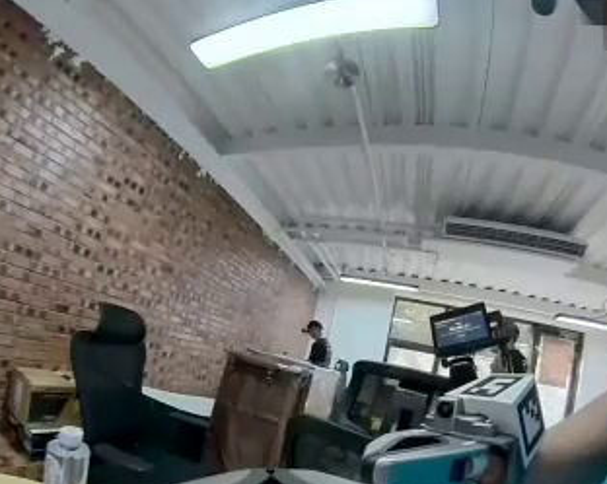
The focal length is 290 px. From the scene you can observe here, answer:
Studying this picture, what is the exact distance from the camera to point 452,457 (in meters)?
0.166

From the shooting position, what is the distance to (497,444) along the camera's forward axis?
6.91 inches

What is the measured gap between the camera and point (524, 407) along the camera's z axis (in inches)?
7.81

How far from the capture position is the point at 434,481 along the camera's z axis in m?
0.158

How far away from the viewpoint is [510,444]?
0.175 metres

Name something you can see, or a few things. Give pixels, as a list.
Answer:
- bottle (65, 467)

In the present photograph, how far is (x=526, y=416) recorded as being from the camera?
0.639 feet
